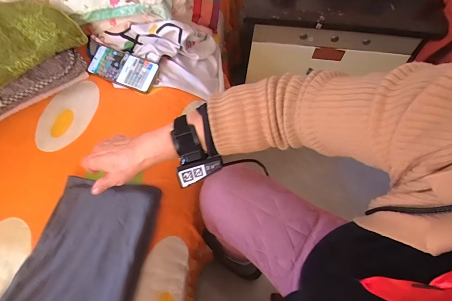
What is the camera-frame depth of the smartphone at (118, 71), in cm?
67.6
